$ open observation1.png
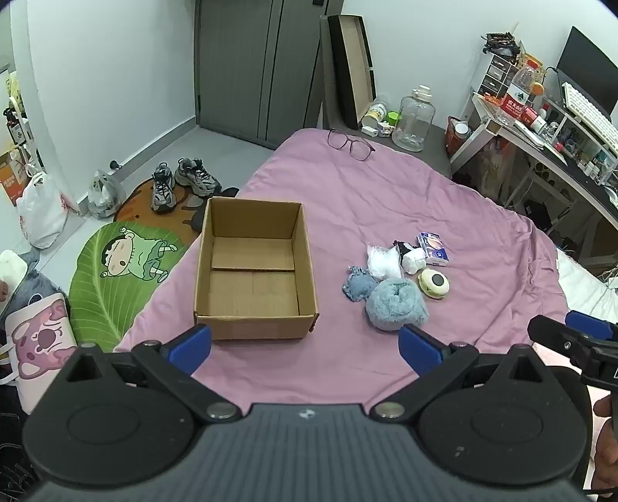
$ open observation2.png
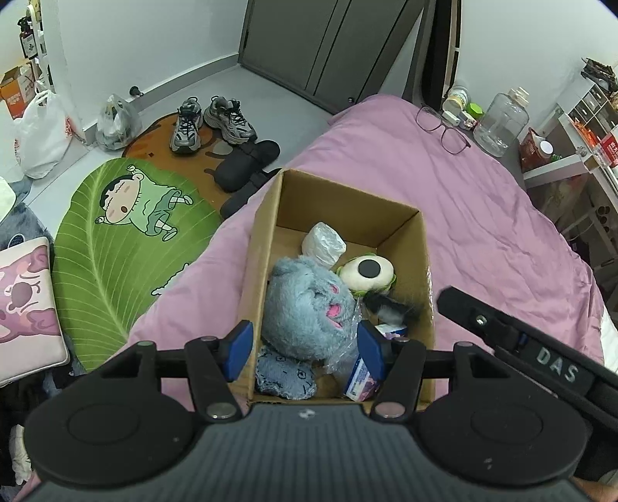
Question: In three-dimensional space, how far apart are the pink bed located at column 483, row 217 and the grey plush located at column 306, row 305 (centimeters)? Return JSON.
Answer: {"estimate_cm": 42.1}

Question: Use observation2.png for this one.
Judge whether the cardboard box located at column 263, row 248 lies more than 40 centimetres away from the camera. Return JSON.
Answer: {"estimate": false}

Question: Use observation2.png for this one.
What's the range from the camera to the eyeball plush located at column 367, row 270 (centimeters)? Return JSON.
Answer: {"estimate_cm": 30.2}

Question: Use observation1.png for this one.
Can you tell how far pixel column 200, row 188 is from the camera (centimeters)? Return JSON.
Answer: {"estimate_cm": 118.0}

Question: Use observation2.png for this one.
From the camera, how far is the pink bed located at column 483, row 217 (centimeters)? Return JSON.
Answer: {"estimate_cm": 46.4}

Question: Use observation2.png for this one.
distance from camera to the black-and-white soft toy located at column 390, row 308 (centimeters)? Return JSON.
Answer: {"estimate_cm": 25.2}

